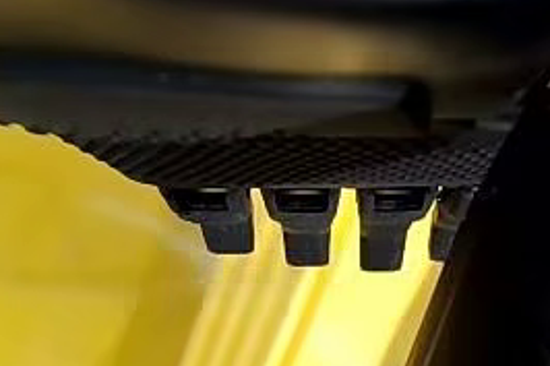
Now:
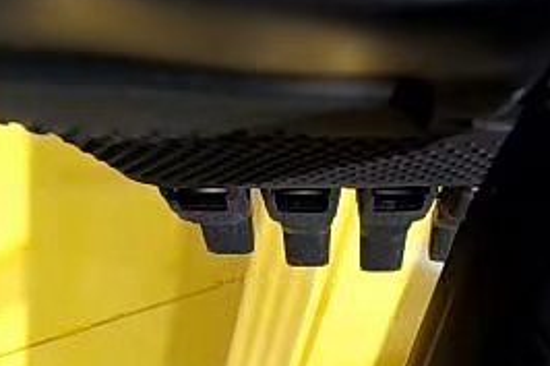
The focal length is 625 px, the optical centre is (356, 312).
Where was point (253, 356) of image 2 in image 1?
out of view
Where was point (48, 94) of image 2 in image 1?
on the gripper
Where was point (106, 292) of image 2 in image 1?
out of view
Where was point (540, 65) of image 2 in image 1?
on the gripper
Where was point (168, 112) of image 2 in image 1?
on the gripper
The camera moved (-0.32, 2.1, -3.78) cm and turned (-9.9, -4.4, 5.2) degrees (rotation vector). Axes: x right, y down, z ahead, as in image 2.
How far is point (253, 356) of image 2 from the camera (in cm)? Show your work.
Same point in image 1: out of view, so can't triangulate
Estimated depth: about 39.5 cm
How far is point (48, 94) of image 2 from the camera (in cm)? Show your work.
Same point in image 1: it moves with the camera, so can't triangulate
Estimated depth: about 5.6 cm
